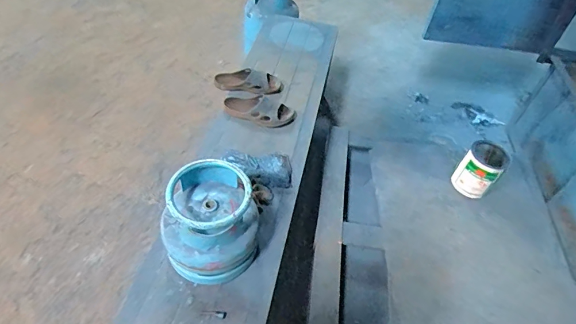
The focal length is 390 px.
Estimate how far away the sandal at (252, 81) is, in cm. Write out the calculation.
Opposite edges: (214, 77), (282, 84)
Actual size ≈ 27.6 cm
Size in pixels = sqrt((282 - 214)^2 + (84 - 77)^2) = 68 px
Distance = focal length * actual size / size in pixels = 390 * 27.6 / 68 = 158.3 cm
